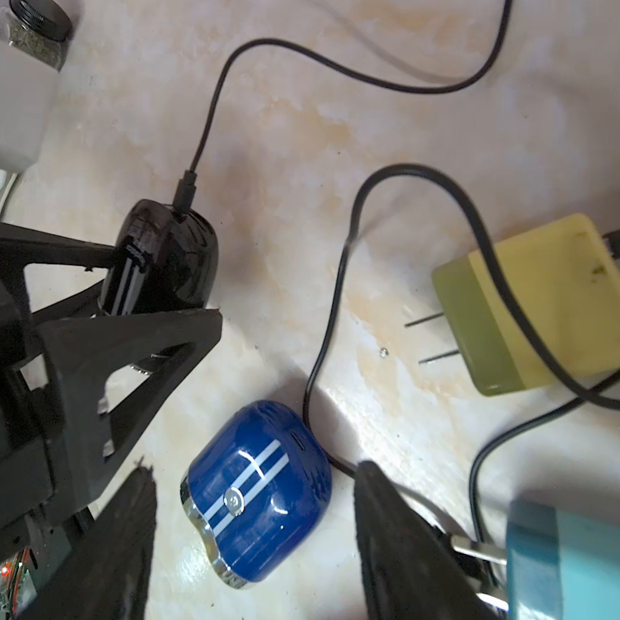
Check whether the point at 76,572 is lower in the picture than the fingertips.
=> Yes.
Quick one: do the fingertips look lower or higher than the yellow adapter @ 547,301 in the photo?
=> Lower.
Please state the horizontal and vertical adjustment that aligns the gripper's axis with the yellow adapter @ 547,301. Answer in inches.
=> Right 3.3 inches, up 1.1 inches.
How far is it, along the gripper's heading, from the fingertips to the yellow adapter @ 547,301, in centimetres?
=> 3.6 centimetres.
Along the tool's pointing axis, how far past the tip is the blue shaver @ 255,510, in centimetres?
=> 4.3 centimetres.
